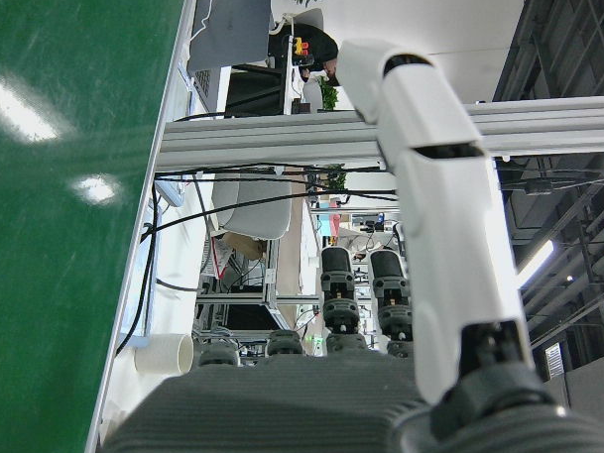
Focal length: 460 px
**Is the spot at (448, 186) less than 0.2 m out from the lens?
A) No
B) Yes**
B) Yes

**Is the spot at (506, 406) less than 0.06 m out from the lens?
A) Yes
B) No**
B) No

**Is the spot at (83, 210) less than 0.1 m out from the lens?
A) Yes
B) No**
B) No

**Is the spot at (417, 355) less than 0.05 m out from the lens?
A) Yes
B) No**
B) No

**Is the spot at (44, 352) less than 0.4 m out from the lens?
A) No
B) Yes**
B) Yes

